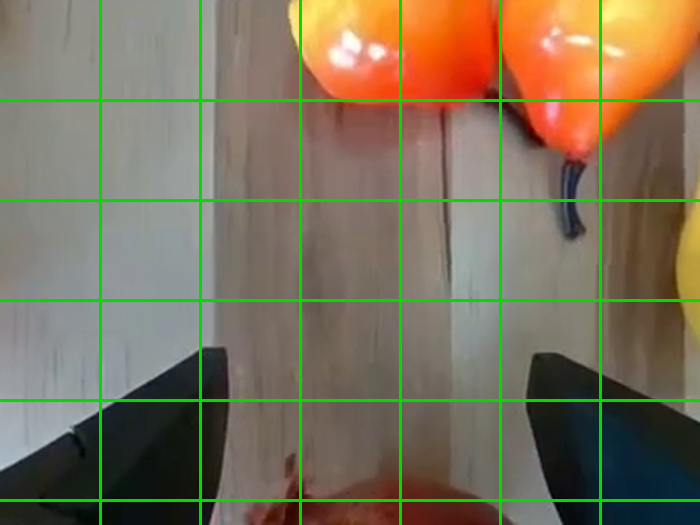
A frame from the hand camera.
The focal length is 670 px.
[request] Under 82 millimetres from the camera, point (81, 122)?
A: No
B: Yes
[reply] A
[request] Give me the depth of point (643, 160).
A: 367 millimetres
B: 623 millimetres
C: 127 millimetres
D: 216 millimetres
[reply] C
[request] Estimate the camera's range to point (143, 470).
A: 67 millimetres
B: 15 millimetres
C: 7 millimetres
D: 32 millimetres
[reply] A
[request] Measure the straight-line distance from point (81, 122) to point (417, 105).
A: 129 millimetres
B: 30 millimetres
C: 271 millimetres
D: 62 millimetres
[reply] D
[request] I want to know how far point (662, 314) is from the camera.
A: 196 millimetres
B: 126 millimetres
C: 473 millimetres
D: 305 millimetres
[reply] B
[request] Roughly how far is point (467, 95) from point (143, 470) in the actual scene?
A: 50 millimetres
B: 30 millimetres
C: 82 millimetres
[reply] C
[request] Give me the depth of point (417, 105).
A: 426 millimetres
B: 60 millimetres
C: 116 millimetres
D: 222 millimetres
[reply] C
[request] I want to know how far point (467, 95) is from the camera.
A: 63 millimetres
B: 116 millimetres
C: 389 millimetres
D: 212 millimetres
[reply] B
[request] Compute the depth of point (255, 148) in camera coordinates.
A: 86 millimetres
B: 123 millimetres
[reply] B
